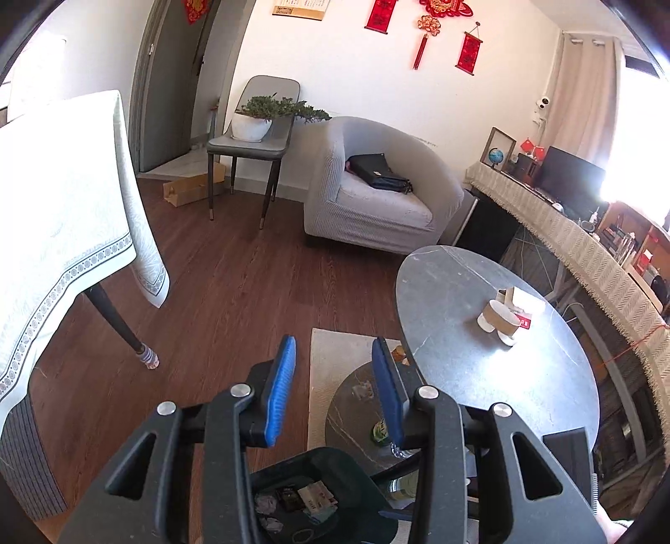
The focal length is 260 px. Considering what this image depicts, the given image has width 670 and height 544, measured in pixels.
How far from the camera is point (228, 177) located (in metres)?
1.583

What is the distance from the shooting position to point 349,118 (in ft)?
4.135

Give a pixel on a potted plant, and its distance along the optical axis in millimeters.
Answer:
[250, 126], 1090 millimeters

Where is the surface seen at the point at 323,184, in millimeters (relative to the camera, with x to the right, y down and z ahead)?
(-38, -389, 1033)

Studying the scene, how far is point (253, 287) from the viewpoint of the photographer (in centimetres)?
99.0

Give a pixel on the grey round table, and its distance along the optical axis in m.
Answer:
(522, 376), 0.255 m

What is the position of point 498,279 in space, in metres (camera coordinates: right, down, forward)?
(0.344, 0.004, 0.452)

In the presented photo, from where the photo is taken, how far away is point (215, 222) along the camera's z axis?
1276 millimetres

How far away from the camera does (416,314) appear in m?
0.300

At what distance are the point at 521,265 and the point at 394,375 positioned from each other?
1.915m

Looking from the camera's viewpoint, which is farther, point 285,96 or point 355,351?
point 285,96

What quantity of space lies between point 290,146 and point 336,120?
409 mm

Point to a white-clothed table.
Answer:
[63, 218]

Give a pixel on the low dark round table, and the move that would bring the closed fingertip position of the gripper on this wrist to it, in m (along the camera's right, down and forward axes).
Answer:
(355, 422), offset (0.055, 0.309, 0.409)

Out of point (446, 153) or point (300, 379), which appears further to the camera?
point (446, 153)

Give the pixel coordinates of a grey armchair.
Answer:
[373,200]

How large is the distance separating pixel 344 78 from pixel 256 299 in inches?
53.98

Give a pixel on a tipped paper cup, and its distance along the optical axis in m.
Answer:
(500, 319), 0.292 m

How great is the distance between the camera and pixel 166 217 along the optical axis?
1206 mm

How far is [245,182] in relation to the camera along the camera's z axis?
1.630 meters

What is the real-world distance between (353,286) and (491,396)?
3.087ft

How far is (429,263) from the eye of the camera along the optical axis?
41.0cm

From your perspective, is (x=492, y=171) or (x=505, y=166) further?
(x=505, y=166)
